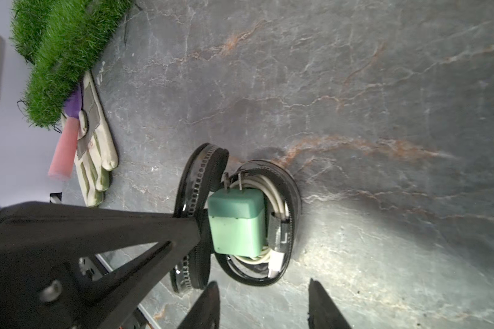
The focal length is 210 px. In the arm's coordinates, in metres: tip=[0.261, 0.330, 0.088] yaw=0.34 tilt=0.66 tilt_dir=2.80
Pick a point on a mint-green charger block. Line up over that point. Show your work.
Mint-green charger block: pixel (235, 207)
Going straight down, the gripper lands at: (314, 241)
Error right in the picture ≈ -0.034 m
Error up in the picture ≈ 0.031 m
Picture right, in the arm's axes = (cos(yaw), sin(yaw)) = (cos(0.34), sin(0.34)) = (0.943, 0.333)
Picture up, in the arm's axes = (-sin(yaw), cos(yaw)) = (-0.333, 0.943)
Move = error right × picture right + error up × picture up = -0.034 × (0.943, 0.333) + 0.031 × (-0.333, 0.943) = (-0.042, 0.018) m
Target = tip + move = (0.261, 0.330) + (-0.042, 0.018) = (0.219, 0.348) m
Distance to move = √((-0.042)² + 0.018²) = 0.046 m
Lined up before the move (within 0.02 m)? 0.046 ≥ 0.02, so no
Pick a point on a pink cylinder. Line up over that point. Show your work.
Pink cylinder: pixel (61, 165)
Going straight down, the gripper lands at: (314, 241)
Error right in the picture ≈ -0.380 m
Error up in the picture ≈ 0.052 m
Picture right, in the arm's axes = (cos(yaw), sin(yaw)) = (cos(0.34), sin(0.34)) = (0.943, 0.333)
Picture up, in the arm's axes = (-sin(yaw), cos(yaw)) = (-0.333, 0.943)
Move = error right × picture right + error up × picture up = -0.380 × (0.943, 0.333) + 0.052 × (-0.333, 0.943) = (-0.376, -0.078) m
Target = tip + move = (0.261, 0.330) + (-0.376, -0.078) = (-0.115, 0.252) m
Distance to move = √((-0.376)² + (-0.078)²) = 0.384 m
Lined up before the move (within 0.02 m)? 0.384 ≥ 0.02, so no
